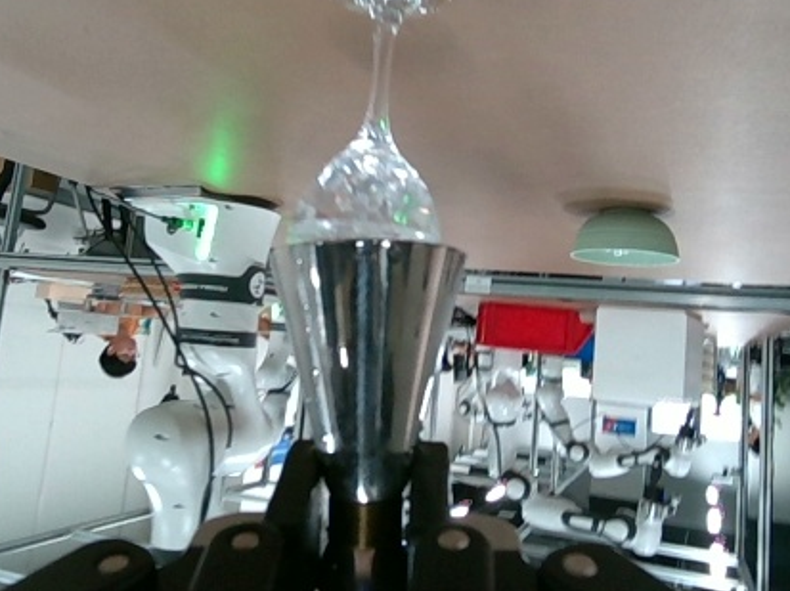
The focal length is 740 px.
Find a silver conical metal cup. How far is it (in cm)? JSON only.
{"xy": [366, 301], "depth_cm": 14.4}
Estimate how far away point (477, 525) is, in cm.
12.9
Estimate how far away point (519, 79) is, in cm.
52.3
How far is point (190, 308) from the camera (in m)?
1.052
